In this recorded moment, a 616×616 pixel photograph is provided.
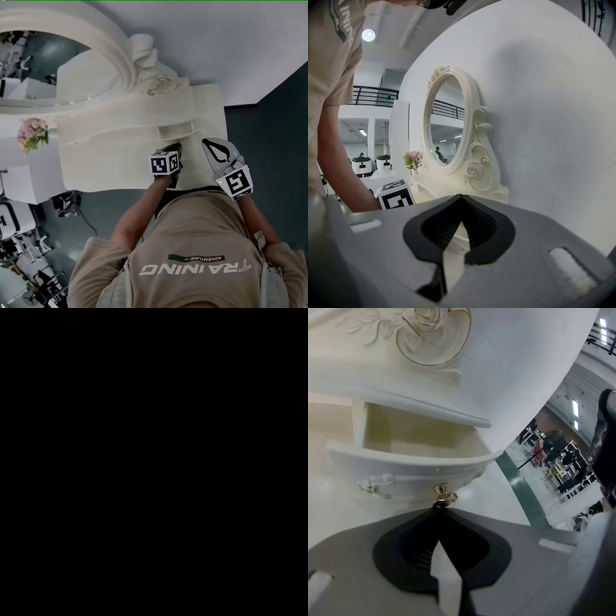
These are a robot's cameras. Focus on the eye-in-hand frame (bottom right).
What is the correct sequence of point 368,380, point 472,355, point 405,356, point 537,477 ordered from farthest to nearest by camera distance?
point 537,477, point 472,355, point 405,356, point 368,380

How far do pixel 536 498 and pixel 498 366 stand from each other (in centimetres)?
258.4

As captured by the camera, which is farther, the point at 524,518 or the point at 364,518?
the point at 524,518

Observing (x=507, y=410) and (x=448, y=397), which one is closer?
(x=448, y=397)

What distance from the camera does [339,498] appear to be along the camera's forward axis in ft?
0.24

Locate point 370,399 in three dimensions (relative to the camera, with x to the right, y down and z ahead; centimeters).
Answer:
(-7.1, -5.1, 6.4)

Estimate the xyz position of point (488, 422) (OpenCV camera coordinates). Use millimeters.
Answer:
(39, -55, 159)

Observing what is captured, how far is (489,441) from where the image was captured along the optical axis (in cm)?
53.4

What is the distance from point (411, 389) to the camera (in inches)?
3.75

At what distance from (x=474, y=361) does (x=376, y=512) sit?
1.149 feet

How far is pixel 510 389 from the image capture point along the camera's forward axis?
0.34 m

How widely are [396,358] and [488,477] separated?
0.28 m

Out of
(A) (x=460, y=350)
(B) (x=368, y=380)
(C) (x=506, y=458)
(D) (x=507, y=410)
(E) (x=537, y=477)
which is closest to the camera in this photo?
(B) (x=368, y=380)

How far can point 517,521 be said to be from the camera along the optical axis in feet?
0.72

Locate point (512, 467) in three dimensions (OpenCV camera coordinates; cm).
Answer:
(106.9, 11.6, 240.4)

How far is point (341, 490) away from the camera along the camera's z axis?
0.260 ft

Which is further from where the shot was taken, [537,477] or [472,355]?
[537,477]

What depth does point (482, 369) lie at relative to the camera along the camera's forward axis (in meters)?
0.24

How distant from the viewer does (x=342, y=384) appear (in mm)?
47

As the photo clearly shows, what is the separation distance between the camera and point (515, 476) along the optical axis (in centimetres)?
220.4

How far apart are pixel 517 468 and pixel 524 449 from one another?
81.83 inches

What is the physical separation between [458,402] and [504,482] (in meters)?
0.22

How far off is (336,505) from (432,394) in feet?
0.55
